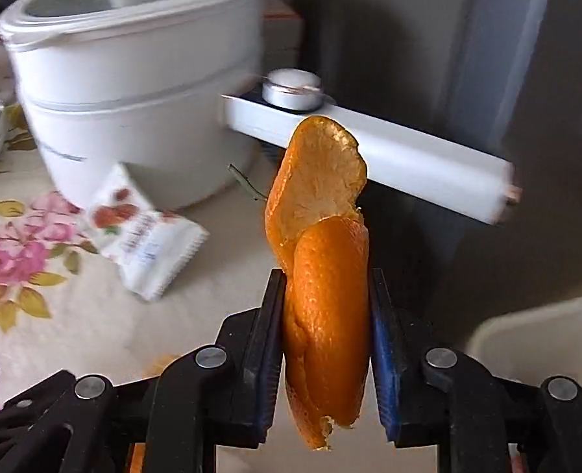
is the spot at pixel (x=69, y=344) nearer to camera compared to the spot at pixel (x=171, y=396)
no

How far is the spot at pixel (x=507, y=159) to the spot at pixel (x=529, y=403)? Use inches.
9.6

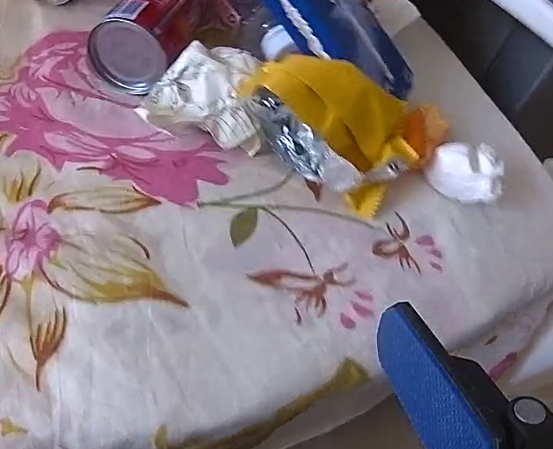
is the spot at pixel (x=474, y=196) nearer to camera compared to the spot at pixel (x=453, y=134)
yes

How far is the spot at pixel (x=176, y=303) to the spot at pixel (x=202, y=174)? Use inches.
3.0

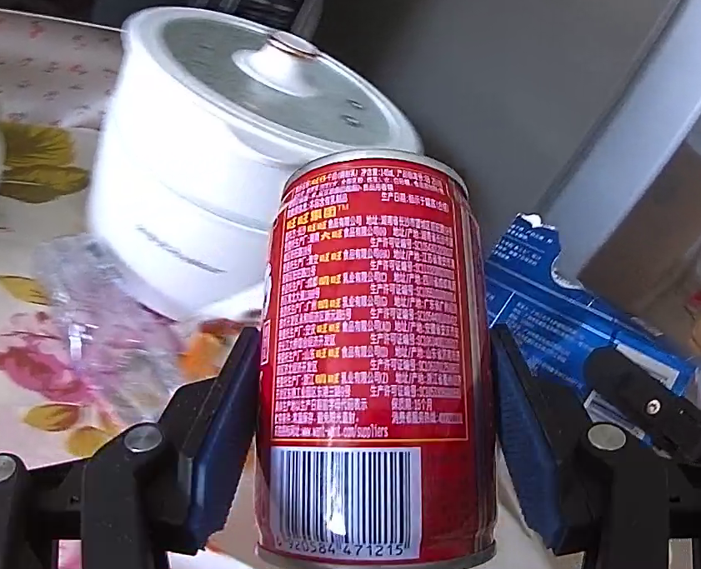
is the spot at pixel (x=147, y=293) nearer to camera compared to the spot at pixel (x=515, y=371)
no

How far is the spot at pixel (x=384, y=425) to the spot at pixel (x=511, y=534)? Use inches.
13.8

